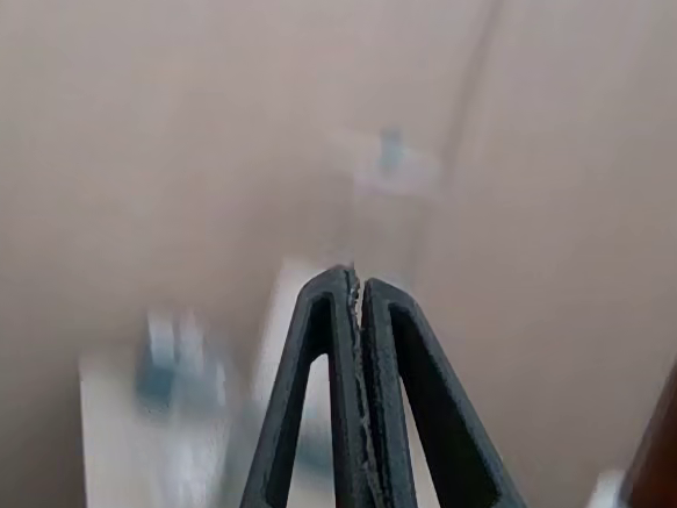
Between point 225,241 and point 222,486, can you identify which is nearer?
point 222,486

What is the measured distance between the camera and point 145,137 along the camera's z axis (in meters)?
1.198

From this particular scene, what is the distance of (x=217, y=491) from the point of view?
812 mm

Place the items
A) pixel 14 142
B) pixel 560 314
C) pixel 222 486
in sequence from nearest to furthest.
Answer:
pixel 222 486
pixel 14 142
pixel 560 314

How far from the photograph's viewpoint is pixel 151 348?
1.239 meters

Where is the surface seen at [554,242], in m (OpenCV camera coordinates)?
(0.401, -0.019, 1.467)

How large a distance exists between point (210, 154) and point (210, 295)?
23.6 centimetres

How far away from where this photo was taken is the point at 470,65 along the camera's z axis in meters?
1.340

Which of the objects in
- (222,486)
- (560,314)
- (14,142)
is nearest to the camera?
(222,486)

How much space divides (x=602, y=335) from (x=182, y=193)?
2.850ft

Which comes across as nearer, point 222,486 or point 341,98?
point 222,486

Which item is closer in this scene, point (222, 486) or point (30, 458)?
point (222, 486)

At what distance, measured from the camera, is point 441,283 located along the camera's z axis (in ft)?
4.558

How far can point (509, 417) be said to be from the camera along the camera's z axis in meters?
1.489

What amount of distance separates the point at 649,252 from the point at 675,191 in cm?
12.5

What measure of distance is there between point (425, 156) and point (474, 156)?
92 millimetres

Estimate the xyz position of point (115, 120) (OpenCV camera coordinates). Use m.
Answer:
(-0.345, -0.205, 1.178)

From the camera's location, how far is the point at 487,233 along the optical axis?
1.415m

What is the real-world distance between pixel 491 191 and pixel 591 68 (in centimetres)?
27.5

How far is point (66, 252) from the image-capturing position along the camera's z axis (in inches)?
46.89

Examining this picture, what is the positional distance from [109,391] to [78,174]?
1.146 ft

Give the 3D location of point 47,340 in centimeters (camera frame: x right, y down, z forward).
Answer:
(-47.7, 14.0, 120.7)

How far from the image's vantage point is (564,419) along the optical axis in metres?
1.481
